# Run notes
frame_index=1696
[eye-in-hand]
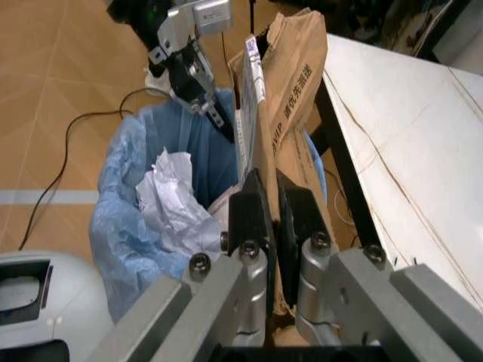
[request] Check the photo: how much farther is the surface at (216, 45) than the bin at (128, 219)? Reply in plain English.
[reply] The surface at (216, 45) sits deeper in the scene than the bin at (128, 219), by 1418 mm.
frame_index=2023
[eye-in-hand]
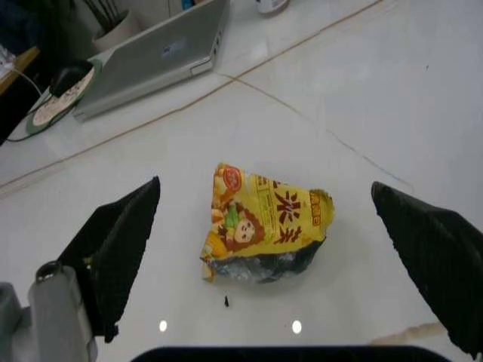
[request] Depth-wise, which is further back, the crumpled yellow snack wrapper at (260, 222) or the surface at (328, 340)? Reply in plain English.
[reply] Between the crumpled yellow snack wrapper at (260, 222) and the surface at (328, 340), the object deeper in the scene is the crumpled yellow snack wrapper at (260, 222).
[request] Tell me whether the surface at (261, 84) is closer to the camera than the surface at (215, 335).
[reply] No.
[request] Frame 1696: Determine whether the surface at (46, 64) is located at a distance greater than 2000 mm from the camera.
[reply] No.
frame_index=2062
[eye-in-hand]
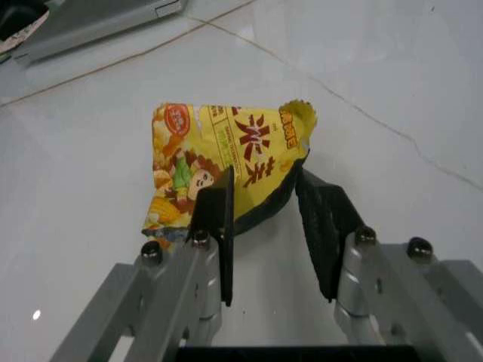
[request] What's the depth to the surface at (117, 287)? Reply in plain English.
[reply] The surface at (117, 287) is at a depth of 78 mm.
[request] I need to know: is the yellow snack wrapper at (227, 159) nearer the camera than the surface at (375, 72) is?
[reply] Yes.
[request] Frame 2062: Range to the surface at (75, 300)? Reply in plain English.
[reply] The depth of the surface at (75, 300) is 152 mm.
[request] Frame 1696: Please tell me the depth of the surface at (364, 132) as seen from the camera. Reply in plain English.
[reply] The surface at (364, 132) is at a depth of 397 mm.
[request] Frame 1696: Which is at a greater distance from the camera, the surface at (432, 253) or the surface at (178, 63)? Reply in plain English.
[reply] Of the two, the surface at (432, 253) and the surface at (178, 63), the farther is the surface at (432, 253).
